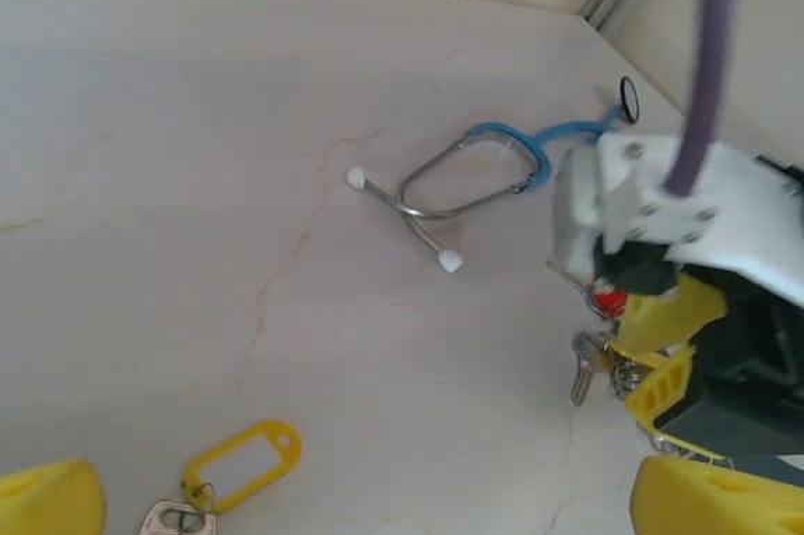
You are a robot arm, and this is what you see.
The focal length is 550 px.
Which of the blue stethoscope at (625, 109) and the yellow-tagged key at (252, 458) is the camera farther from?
the blue stethoscope
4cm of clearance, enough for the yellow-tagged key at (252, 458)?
yes
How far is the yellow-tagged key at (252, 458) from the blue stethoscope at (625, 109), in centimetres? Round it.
50cm
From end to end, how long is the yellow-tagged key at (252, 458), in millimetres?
48mm
